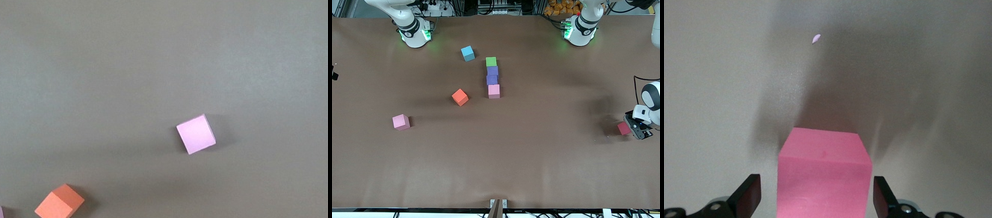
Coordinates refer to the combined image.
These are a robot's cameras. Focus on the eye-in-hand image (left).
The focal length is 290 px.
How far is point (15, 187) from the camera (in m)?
0.677
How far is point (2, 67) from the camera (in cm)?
63.5
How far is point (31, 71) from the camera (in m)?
0.635
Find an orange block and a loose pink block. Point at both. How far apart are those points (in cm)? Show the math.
Orange block: pixel (59, 205), depth ~ 61.5 cm
Loose pink block: pixel (196, 134), depth ~ 57.9 cm
Offset across the image ~ 33.2 cm
Depth offset = 61.5 - 57.9 = 3.6 cm
Total distance = sqrt(offset across the image**2 + depth offset**2) = sqrt(33.2**2 + 3.6**2) = 33.4 cm
